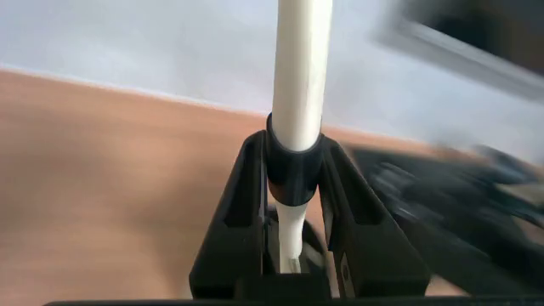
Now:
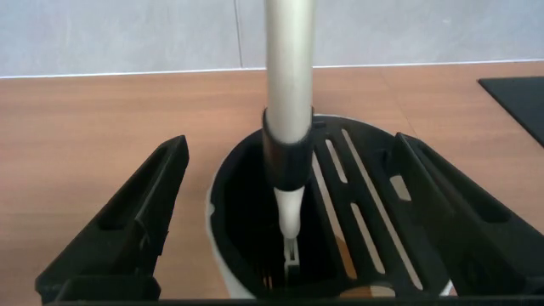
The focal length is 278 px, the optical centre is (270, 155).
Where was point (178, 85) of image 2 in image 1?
[122, 106]
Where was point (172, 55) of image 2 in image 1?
[116, 71]
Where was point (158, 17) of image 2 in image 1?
[113, 37]
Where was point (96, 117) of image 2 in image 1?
[32, 132]
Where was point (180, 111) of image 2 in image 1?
[127, 138]
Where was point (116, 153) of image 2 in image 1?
[64, 179]
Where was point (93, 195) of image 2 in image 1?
[43, 225]
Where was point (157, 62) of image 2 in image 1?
[98, 74]
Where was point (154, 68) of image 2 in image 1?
[93, 78]
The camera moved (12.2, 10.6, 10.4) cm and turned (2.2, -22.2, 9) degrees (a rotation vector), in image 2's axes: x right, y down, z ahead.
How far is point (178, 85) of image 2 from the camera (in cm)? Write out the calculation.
Match in image 1: (122, 106)
Lens distortion: small
Corrected for the turn = (122, 106) rotated by (-2.2, 22.2, -9) degrees = (237, 135)
Parallax in x = 237 - 178 = 59 px
Pixels from centre = 237 - 270 = -33 px
Depth = (focal length × move right - pixels from centre × move ahead) / parallax = (278 × 12.2 - (-33) × 10.4) / 59 = (3391.6 - (-343.2)) / 59 = 3734.8 / 59 = 63.3 cm
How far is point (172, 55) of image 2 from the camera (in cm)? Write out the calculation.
Match in image 1: (116, 71)
Lens distortion: small
Corrected for the turn = (116, 71) rotated by (-2.2, 22.2, -9) degrees = (229, 106)
Parallax in x = 229 - 172 = 57 px
Pixels from centre = 229 - 270 = -41 px
Depth = (focal length × move right - pixels from centre × move ahead) / parallax = (278 × 12.2 - (-41) × 10.4) / 57 = (3391.6 - (-426.4)) / 57 = 3818 / 57 = 67.0 cm
